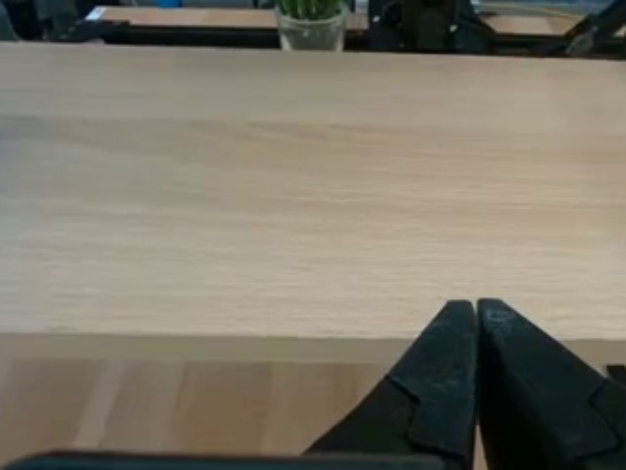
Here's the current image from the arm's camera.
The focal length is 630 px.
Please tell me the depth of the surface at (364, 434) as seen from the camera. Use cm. 6.1 cm from the camera.
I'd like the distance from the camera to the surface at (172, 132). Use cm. The camera is 27.1 cm from the surface at (172, 132).
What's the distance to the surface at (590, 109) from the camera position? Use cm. About 27.9 cm.
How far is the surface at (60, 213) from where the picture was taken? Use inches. About 9.1 in from the camera.
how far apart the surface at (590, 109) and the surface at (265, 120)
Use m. The distance is about 0.151 m.
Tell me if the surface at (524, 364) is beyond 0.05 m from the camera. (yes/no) yes
